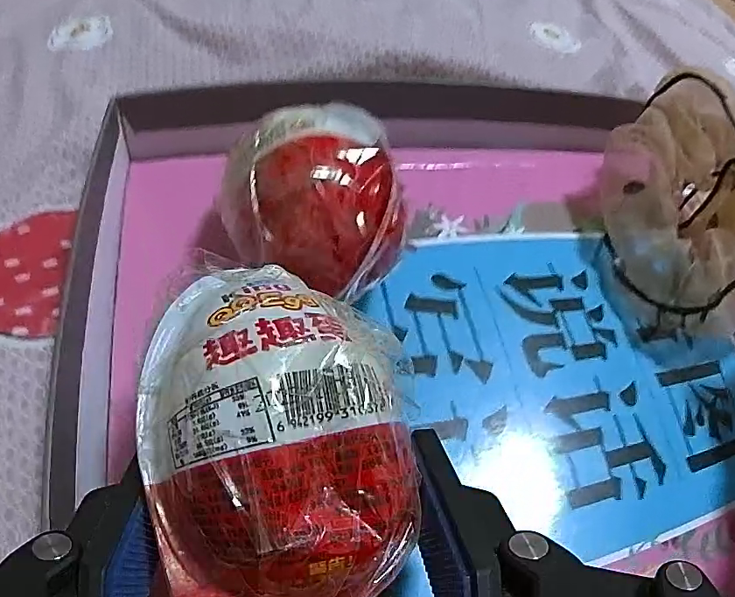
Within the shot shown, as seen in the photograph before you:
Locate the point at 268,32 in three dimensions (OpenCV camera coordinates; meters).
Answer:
(-0.046, -0.131, 0.241)

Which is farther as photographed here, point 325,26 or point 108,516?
point 325,26

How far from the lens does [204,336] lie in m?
0.09

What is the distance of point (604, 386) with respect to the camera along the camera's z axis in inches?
6.38

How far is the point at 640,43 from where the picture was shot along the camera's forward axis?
0.31m

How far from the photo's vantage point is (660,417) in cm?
15.9

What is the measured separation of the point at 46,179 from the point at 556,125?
0.21 m

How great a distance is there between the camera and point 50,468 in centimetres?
9.8

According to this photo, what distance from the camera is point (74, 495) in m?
0.10

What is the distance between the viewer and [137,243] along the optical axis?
6.50 inches

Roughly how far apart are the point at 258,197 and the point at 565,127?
0.16 meters

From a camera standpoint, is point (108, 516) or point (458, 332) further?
point (458, 332)

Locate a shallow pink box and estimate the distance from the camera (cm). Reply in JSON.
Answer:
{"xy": [95, 236], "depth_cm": 14.4}

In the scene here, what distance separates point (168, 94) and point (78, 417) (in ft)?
0.38

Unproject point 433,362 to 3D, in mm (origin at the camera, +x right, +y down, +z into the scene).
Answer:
(20, 19, 159)

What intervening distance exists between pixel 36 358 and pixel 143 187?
0.07 meters

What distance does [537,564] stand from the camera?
7.5 cm

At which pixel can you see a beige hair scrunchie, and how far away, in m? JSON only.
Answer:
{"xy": [695, 210], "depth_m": 0.175}
